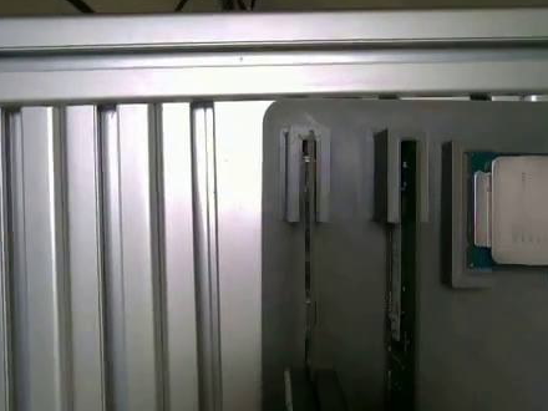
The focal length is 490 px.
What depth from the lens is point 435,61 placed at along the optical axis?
211 mm

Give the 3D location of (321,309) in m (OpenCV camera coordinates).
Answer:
(0.019, 0.042, 0.200)

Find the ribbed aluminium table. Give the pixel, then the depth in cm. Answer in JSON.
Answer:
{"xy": [61, 293], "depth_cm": 20.6}

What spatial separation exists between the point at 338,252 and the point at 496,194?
6.5 centimetres

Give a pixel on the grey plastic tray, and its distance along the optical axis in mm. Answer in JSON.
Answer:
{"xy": [523, 366], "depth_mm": 202}

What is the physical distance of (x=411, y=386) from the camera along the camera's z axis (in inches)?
7.09

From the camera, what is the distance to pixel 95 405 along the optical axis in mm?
206

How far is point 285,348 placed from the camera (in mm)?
201

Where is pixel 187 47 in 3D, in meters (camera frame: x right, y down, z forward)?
(-0.037, -0.067, 0.208)

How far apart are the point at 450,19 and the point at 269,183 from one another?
0.347ft

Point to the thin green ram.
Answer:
(308,253)

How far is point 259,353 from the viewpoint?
0.671 feet

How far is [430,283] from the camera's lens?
0.658 ft

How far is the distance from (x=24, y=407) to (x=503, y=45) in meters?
0.258

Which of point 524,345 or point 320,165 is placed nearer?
point 320,165

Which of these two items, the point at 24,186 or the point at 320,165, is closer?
the point at 320,165

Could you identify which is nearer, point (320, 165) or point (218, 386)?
point (320, 165)

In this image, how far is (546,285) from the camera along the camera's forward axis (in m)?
0.202

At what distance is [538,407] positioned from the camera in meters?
0.202

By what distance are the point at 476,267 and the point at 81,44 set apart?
7.29 inches

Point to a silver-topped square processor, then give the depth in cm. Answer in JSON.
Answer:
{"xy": [533, 211], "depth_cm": 18.9}
